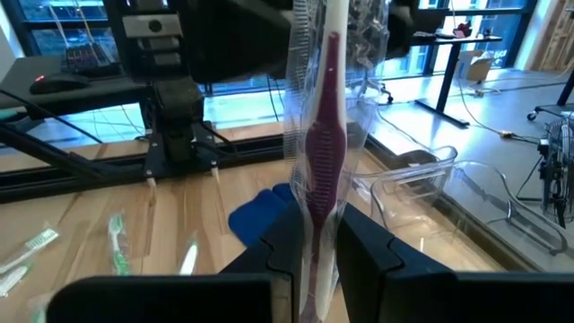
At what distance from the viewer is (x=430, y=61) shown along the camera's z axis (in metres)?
4.199

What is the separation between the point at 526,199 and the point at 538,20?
3.708m

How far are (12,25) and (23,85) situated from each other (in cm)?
251.7

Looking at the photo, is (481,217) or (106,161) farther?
(106,161)

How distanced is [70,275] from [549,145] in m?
2.089

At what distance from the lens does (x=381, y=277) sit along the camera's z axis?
2.32 inches

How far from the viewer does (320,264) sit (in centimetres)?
9.5

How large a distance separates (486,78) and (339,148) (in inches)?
204.71

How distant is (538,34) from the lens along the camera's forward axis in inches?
163.96

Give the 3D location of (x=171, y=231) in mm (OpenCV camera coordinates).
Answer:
(-166, 96, 395)

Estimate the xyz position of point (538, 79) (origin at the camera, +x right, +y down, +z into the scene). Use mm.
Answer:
(3706, -1243, 4361)

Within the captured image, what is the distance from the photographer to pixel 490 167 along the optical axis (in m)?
2.303

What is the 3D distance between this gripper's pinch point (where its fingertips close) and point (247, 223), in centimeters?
31.5

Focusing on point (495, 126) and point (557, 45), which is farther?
point (557, 45)

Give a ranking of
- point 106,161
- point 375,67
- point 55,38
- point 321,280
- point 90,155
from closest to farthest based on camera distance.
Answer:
point 375,67
point 321,280
point 106,161
point 90,155
point 55,38

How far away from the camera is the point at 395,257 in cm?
6.4

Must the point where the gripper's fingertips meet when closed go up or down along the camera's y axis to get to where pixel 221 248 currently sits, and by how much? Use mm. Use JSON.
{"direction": "down", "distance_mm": 93}

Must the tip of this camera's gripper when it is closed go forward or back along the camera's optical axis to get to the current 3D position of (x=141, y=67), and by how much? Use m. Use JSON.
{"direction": "forward", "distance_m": 0.047}

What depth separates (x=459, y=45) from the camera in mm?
2856

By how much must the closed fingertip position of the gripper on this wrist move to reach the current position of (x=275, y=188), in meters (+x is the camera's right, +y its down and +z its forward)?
(-0.039, 0.026, 0.365)

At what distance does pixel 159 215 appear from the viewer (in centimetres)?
42.4

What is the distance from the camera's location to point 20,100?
638mm

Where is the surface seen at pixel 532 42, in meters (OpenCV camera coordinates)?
(3.513, -1.751, 4.245)

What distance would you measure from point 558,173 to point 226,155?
1851 millimetres

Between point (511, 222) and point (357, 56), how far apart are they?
2.173 metres

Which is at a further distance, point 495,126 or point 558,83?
point 558,83

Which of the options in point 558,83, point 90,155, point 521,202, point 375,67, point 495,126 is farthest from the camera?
point 558,83
